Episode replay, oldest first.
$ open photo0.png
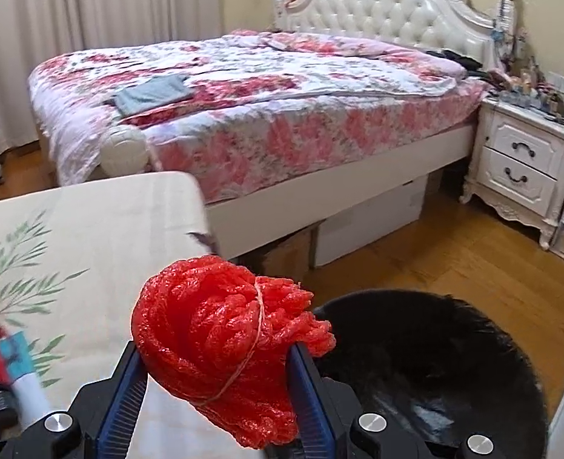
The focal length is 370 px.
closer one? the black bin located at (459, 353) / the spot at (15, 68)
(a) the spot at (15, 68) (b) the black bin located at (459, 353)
(b)
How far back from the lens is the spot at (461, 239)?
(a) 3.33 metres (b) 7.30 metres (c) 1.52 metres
(c)
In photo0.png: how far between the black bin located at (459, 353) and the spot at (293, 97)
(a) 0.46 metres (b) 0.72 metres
(b)
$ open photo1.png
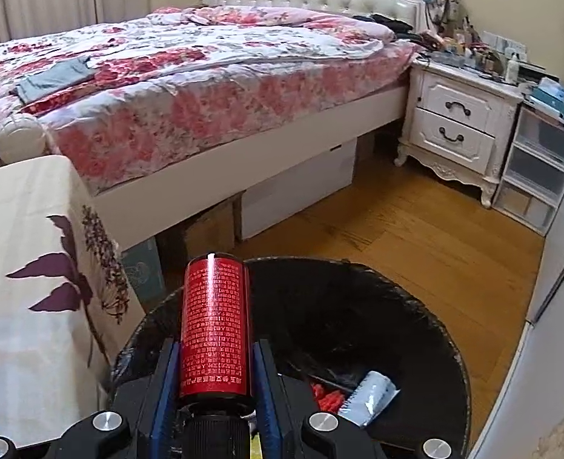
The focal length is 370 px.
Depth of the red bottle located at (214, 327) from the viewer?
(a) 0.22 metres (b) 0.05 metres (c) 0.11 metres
(c)
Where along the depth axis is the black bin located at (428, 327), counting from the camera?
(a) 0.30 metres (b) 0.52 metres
(a)
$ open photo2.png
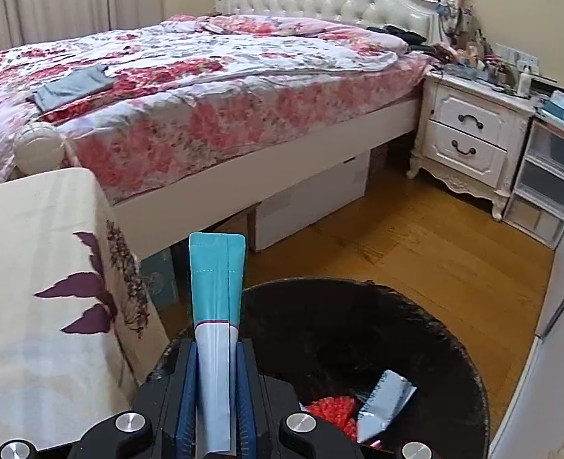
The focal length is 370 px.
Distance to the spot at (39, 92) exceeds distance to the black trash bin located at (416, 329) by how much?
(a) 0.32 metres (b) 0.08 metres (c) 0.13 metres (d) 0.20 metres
(a)
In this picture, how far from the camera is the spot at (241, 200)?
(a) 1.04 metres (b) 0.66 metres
(a)
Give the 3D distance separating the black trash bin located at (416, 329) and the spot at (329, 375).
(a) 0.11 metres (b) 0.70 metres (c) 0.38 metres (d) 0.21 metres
(a)
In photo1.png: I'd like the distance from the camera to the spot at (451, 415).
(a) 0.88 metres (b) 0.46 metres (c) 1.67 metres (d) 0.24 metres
(d)
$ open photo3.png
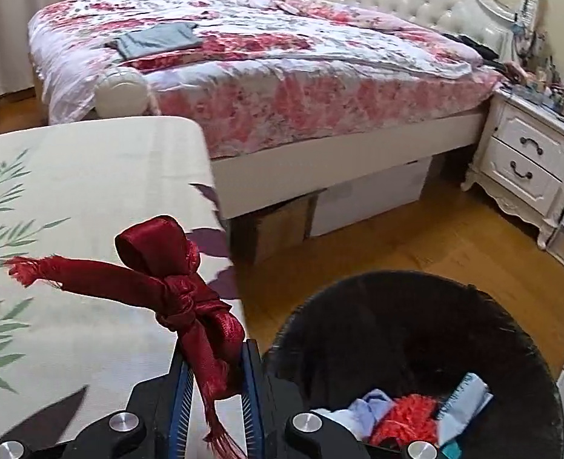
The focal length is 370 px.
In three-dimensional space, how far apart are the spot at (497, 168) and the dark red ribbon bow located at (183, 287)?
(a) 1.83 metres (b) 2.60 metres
(a)
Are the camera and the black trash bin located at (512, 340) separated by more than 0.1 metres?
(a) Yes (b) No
(a)
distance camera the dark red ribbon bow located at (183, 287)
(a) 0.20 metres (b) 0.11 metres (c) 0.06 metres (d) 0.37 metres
(b)
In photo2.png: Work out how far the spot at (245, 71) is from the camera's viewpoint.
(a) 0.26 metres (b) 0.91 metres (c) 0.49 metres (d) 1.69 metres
(b)
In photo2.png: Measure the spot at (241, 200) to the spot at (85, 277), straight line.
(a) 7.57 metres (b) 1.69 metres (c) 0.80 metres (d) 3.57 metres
(c)
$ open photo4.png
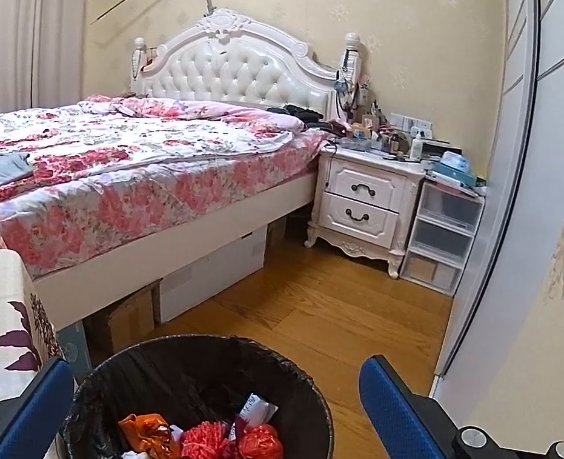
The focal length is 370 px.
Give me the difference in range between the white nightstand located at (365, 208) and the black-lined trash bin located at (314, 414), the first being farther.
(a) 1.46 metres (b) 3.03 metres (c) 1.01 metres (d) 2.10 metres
(a)
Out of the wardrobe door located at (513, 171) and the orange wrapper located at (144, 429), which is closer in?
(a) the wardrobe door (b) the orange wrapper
(b)
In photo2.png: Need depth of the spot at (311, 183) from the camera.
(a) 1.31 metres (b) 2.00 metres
(a)
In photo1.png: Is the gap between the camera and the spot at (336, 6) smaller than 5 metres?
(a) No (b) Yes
(b)
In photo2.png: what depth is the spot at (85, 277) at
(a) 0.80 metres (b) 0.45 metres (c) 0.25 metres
(c)
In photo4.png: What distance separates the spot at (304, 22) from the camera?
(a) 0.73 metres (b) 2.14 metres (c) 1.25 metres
(b)
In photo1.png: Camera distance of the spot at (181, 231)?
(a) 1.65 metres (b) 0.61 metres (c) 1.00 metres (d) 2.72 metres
(c)
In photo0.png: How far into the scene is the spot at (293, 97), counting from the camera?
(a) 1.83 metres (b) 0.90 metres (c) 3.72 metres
(b)
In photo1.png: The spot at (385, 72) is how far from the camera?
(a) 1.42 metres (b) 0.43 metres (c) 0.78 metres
(a)
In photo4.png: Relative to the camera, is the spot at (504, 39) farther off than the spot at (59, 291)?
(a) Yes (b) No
(a)
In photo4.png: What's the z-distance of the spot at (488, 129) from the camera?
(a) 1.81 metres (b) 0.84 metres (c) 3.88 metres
(a)
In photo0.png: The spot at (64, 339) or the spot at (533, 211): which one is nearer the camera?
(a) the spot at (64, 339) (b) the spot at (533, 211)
(a)
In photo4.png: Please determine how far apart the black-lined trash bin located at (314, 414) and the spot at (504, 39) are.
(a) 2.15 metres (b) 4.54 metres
(a)
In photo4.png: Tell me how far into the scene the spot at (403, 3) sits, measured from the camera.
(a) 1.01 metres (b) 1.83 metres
(b)
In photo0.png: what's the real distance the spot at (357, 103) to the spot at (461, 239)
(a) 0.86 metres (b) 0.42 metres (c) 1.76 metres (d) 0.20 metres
(a)
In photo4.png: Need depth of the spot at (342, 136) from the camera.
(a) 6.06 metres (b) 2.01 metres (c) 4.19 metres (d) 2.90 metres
(b)
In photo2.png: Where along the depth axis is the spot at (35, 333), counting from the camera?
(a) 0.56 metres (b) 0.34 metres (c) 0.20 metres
(c)
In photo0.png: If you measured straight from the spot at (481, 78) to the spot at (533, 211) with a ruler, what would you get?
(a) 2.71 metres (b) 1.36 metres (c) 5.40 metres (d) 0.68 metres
(d)
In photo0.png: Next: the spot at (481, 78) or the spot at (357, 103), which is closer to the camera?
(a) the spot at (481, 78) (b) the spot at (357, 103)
(b)
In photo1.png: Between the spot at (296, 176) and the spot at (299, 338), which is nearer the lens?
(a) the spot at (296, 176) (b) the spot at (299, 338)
(b)
